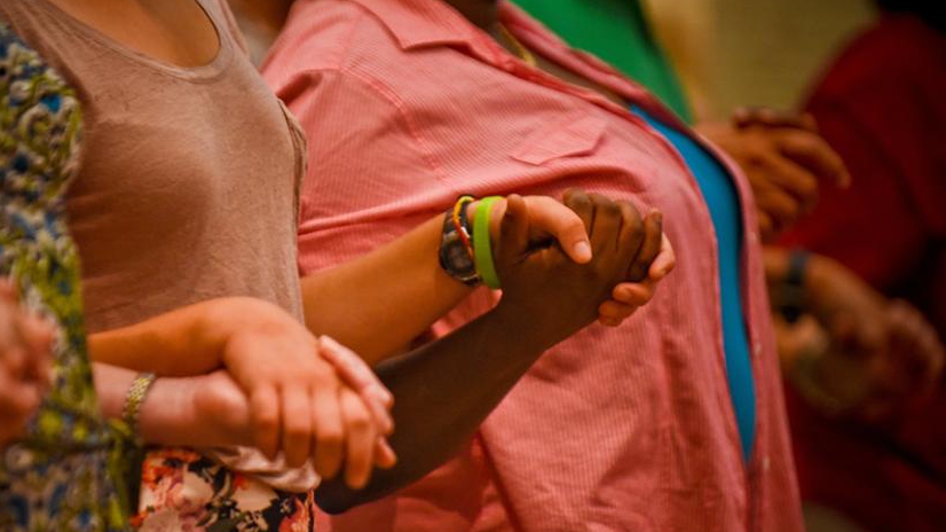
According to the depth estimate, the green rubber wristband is 1.47 m from the camera.
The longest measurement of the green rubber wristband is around 0.07 m.
